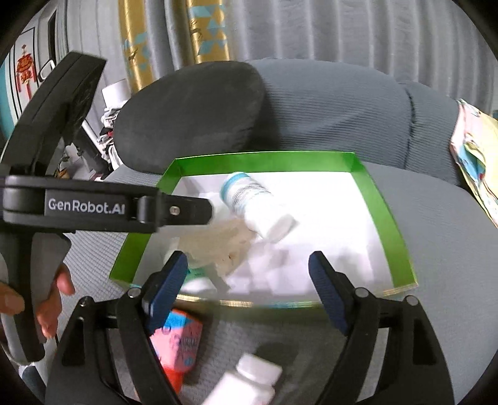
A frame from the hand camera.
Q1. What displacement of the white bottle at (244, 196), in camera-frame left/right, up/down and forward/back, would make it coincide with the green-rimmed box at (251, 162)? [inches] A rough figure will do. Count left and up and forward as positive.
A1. [+0, +2, +2]

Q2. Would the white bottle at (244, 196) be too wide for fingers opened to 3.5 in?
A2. no

